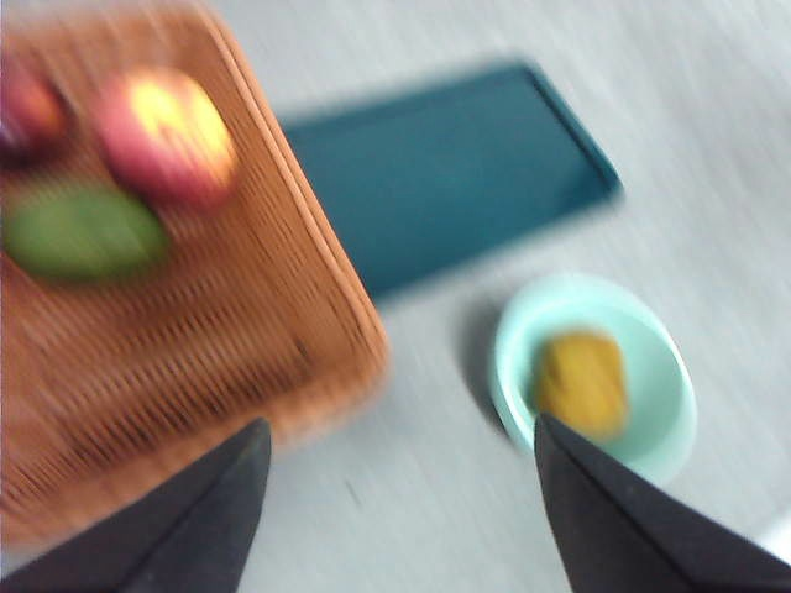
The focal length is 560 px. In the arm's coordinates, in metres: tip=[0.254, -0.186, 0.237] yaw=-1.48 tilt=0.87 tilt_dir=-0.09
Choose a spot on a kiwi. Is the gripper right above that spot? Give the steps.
Kiwi: at (581, 384)
Going straight down, the gripper lands at: (327, 533)
Error right in the picture ~ 0.142 m
Error up in the picture ~ 0.079 m
Picture right, in the arm's axes = (cos(yaw), sin(yaw)) = (cos(-1.48), sin(-1.48)) = (0.091, -0.996)
Picture up, in the arm's axes = (-sin(yaw), cos(yaw)) = (0.996, 0.091)
Move = error right * picture right + error up * picture up = 0.142 * (0.091, -0.996) + 0.079 * (0.996, 0.091) = (0.092, -0.134) m
Target = tip + move = (0.254, -0.186) + (0.092, -0.134) = (0.346, -0.320) m
Distance to move = sqrt(0.092**2 + (-0.134)**2) = 0.163 m
Lined up (within 0.02 m)? 0.163 >= 0.02, so no
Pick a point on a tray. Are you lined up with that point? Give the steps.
Tray: at (445, 173)
Going straight down, the gripper lands at: (327, 533)
Error right in the picture ~ 0.074 m
Error up in the picture ~ 0.251 m
Picture right, in the arm's axes = (cos(yaw), sin(yaw)) = (cos(-1.48), sin(-1.48)) = (0.091, -0.996)
Picture up, in the arm's axes = (-sin(yaw), cos(yaw)) = (0.996, 0.091)
Move = error right * picture right + error up * picture up = 0.074 * (0.091, -0.996) + 0.251 * (0.996, 0.091) = (0.257, -0.051) m
Target = tip + move = (0.254, -0.186) + (0.257, -0.051) = (0.511, -0.237) m
Distance to move = sqrt(0.257**2 + (-0.051)**2) = 0.262 m
Lined up (within 0.02 m)? 0.262 >= 0.02, so no
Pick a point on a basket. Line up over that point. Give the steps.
Basket: at (174, 310)
Going straight down, the gripper lands at: (327, 533)
Error right in the picture ~ -0.096 m
Error up in the picture ~ 0.117 m
Picture right, in the arm's axes = (cos(yaw), sin(yaw)) = (cos(-1.48), sin(-1.48)) = (0.091, -0.996)
Picture up, in the arm's axes = (-sin(yaw), cos(yaw)) = (0.996, 0.091)
Move = error right * picture right + error up * picture up = -0.096 * (0.091, -0.996) + 0.117 * (0.996, 0.091) = (0.108, 0.106) m
Target = tip + move = (0.254, -0.186) + (0.108, 0.106) = (0.362, -0.080) m
Distance to move = sqrt(0.108**2 + 0.106**2) = 0.151 m
Already lined up (within 0.02 m)? 0.151 >= 0.02, so no
